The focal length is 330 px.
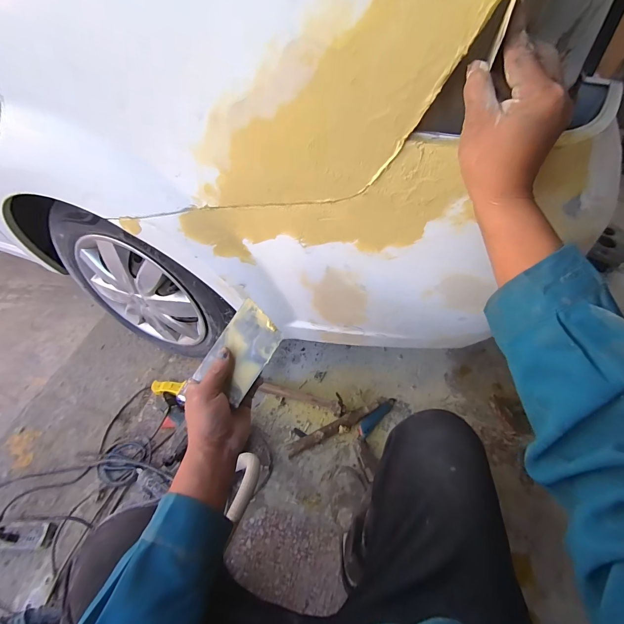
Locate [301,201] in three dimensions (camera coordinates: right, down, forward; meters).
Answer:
(-0.015, -0.159, 0.478)

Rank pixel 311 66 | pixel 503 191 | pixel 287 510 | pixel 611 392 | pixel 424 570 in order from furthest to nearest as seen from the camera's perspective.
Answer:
1. pixel 287 510
2. pixel 424 570
3. pixel 311 66
4. pixel 503 191
5. pixel 611 392

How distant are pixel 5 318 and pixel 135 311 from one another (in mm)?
839

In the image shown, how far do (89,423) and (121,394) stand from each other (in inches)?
4.29

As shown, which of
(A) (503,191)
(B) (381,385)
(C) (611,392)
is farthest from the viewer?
(B) (381,385)

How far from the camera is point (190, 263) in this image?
61.2cm

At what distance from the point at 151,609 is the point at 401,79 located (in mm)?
573

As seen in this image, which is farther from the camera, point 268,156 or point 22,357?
point 22,357

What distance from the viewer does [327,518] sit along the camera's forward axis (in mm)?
847

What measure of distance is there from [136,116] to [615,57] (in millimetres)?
2587

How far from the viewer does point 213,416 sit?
0.401 m

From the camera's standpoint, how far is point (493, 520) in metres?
0.446

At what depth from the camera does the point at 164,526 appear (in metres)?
0.354

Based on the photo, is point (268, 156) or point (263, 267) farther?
point (263, 267)

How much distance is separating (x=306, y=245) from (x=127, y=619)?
0.479 meters

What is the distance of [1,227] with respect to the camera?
0.800 meters

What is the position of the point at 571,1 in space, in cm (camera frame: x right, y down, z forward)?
(34.7, -41.5, 44.4)

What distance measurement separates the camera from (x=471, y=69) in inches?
12.62

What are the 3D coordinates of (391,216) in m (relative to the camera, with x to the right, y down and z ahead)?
(0.111, -0.133, 0.461)

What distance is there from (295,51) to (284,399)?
0.886m

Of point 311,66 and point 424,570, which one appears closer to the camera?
point 311,66

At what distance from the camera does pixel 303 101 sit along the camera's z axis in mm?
375

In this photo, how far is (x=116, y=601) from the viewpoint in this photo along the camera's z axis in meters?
0.309
